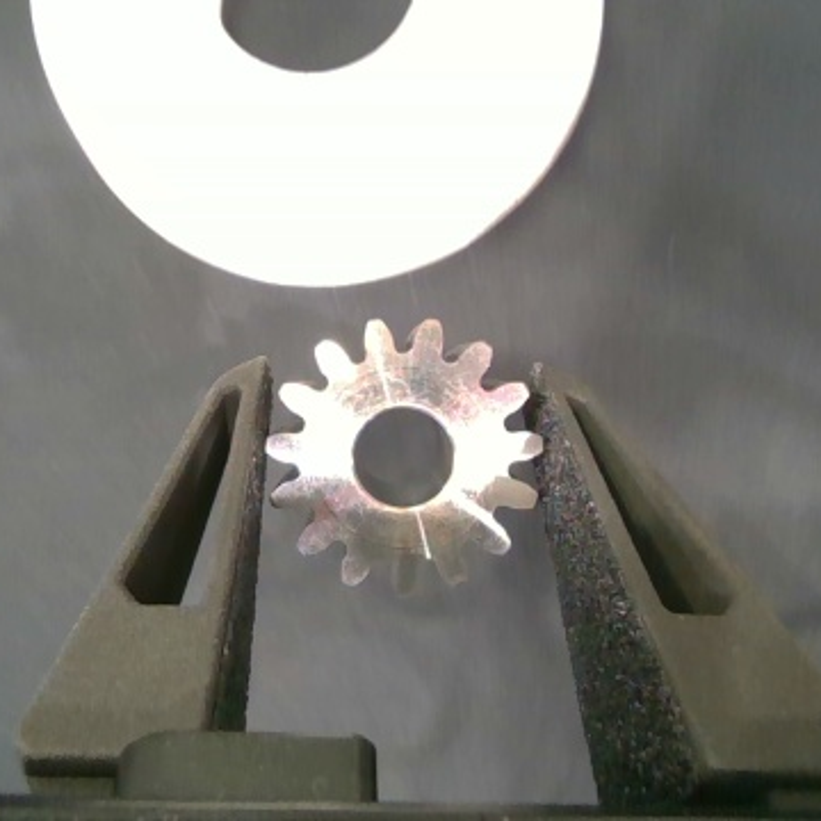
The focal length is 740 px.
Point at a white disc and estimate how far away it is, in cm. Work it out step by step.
Pixel: (318, 179)
Opposite edges: (80, 142), (564, 142)
Apparent size = 564 − 80 = 484 px
Physical size ≈ 12.0 cm
Distance from the camera = focal length × physical size ÷ apparent size = 740 × 12.0 ÷ 484 = 18.3 cm
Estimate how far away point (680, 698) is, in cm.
6.8
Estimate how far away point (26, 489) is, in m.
0.193
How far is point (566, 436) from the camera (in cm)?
10.2
